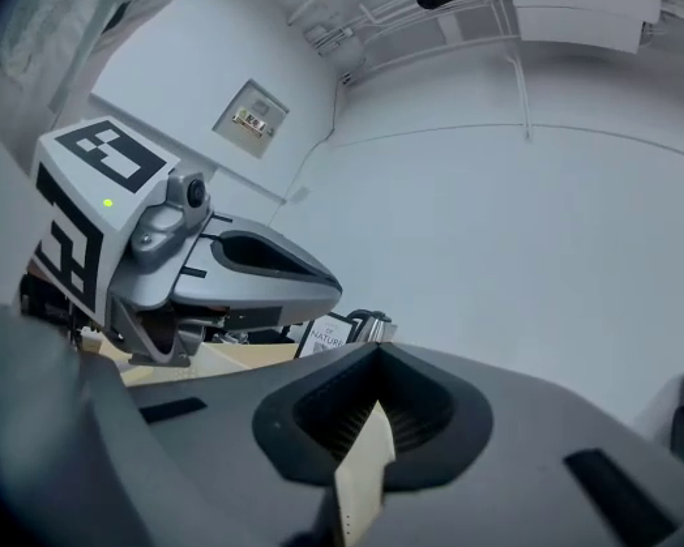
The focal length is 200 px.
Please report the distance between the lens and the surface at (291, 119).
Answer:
1.341 metres
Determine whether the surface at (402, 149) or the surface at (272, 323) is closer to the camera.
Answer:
The surface at (272, 323)
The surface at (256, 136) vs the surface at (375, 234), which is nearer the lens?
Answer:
The surface at (375, 234)
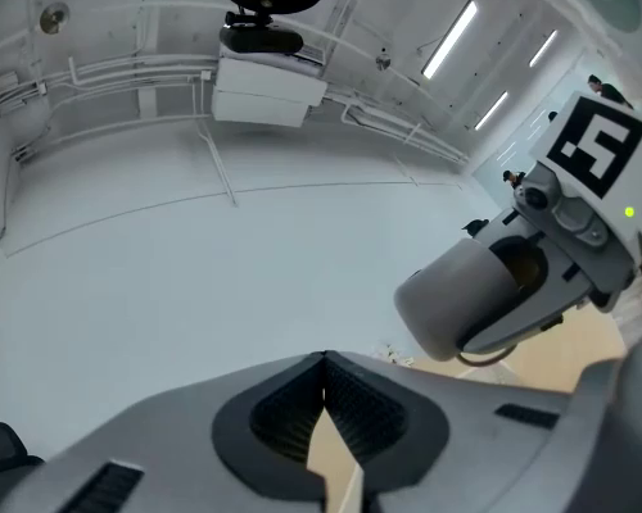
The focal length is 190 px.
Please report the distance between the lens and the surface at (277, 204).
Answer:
1.192 metres
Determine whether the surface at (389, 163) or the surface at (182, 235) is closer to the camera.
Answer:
The surface at (182, 235)
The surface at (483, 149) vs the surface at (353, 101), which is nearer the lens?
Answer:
The surface at (353, 101)
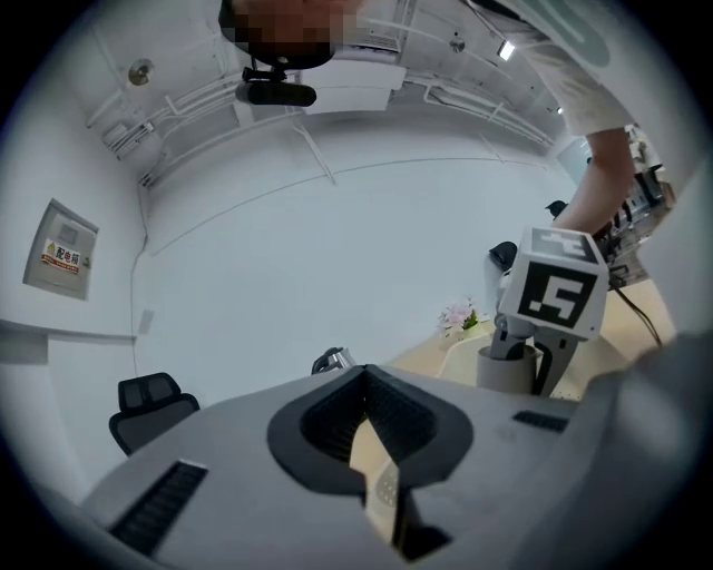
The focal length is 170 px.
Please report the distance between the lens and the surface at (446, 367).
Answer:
0.311 metres
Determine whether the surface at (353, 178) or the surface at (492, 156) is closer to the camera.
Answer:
The surface at (353, 178)
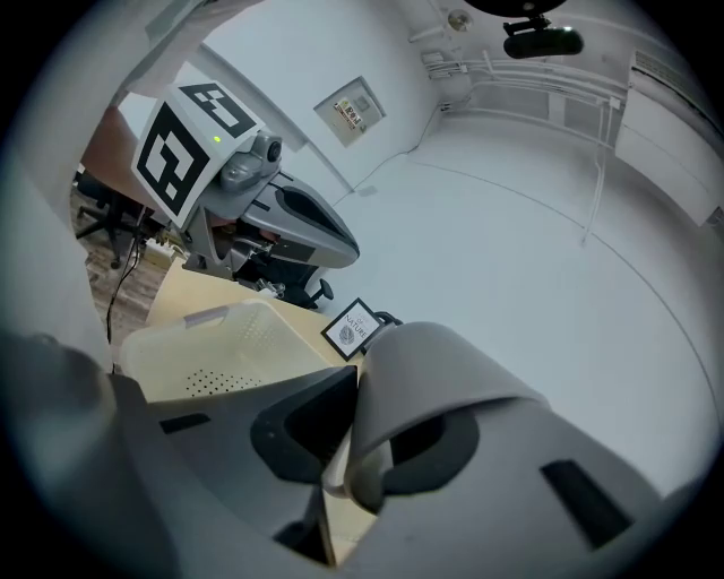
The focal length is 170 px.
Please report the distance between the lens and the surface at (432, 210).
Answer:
1.056 metres
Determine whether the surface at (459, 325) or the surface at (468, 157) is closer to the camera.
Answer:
The surface at (459, 325)
